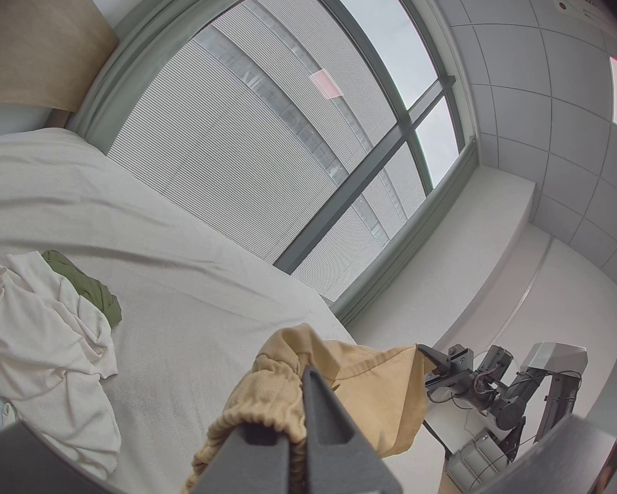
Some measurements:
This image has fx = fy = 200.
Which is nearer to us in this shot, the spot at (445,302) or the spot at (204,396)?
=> The spot at (204,396)
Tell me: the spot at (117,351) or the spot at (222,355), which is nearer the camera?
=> The spot at (117,351)
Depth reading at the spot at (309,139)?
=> 1242 millimeters
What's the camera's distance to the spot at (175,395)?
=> 208 millimeters
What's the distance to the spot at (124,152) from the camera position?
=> 709 millimeters
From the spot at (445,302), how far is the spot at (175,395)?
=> 2131 millimeters
